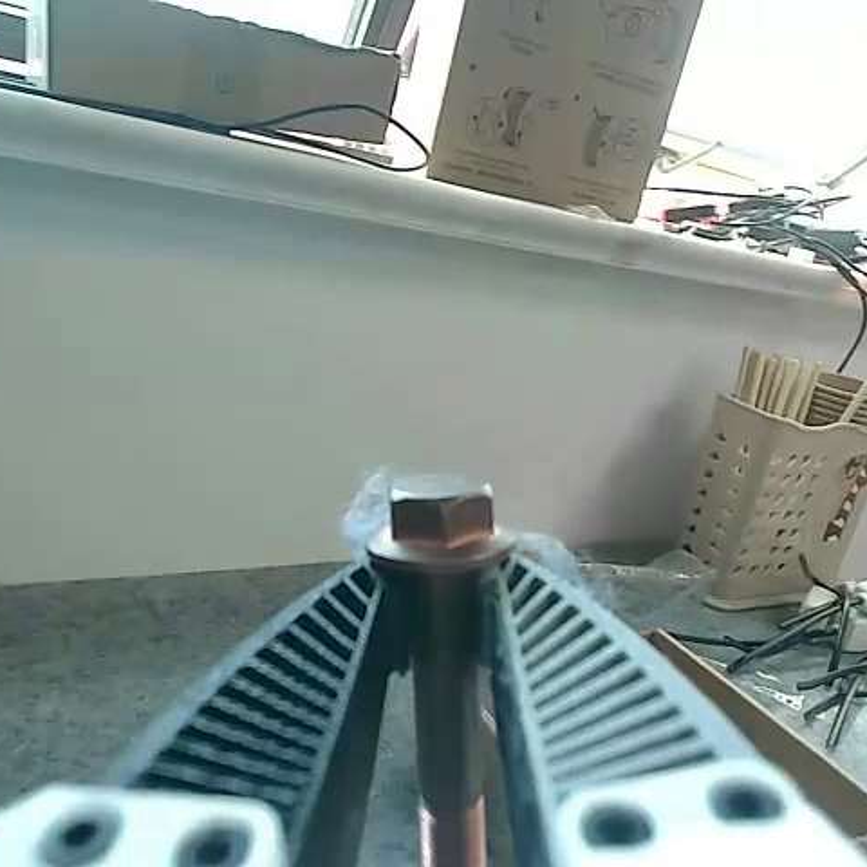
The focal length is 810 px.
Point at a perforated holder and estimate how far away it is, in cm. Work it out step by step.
Pixel: (786, 479)
Opposite edges: (692, 489), (855, 525)
Size in pixels = √((855 - 692)² + (525 - 489)²) = 167 px
True size ≈ 14.2 cm
Depth = focal length × true size / size in pixels = 810 × 14.2 / 167 = 68.9 cm
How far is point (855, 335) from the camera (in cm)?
77.8
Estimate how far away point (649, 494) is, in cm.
72.0
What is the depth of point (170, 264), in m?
0.461
